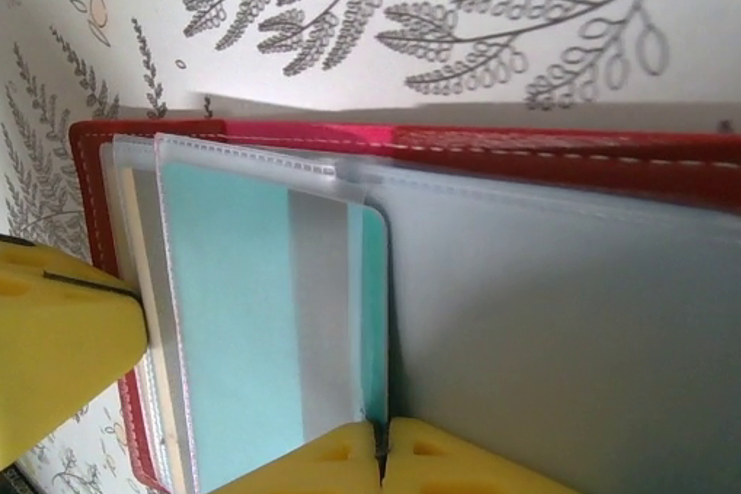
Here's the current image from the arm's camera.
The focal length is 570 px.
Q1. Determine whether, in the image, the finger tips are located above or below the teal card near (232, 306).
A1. below

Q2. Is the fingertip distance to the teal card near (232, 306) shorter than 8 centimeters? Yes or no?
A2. yes

